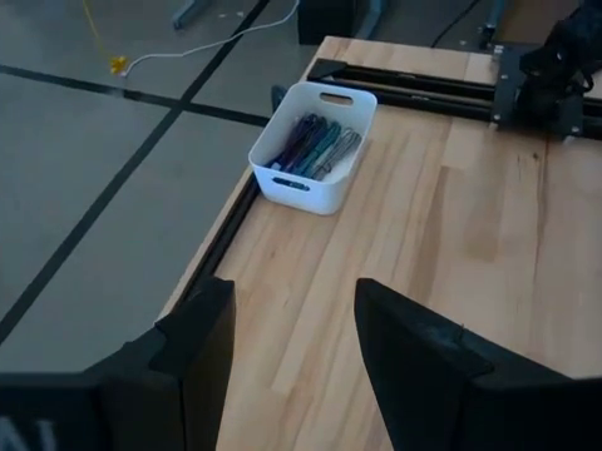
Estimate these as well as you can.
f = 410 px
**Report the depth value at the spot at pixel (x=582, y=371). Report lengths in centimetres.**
46.5

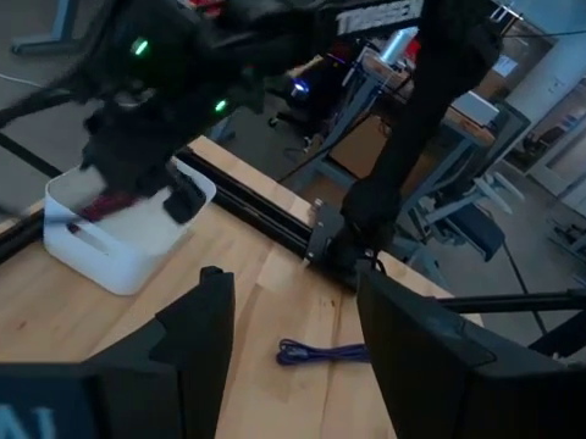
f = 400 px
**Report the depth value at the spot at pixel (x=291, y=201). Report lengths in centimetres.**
79.5

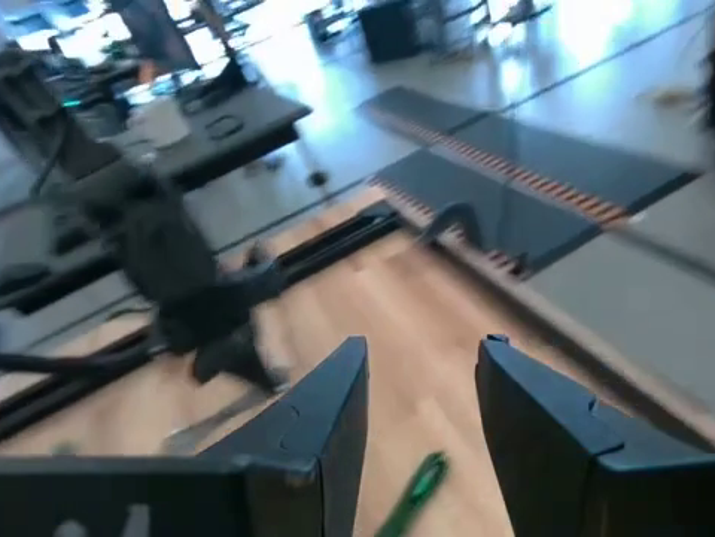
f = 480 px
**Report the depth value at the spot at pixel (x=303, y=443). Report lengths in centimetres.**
6.1

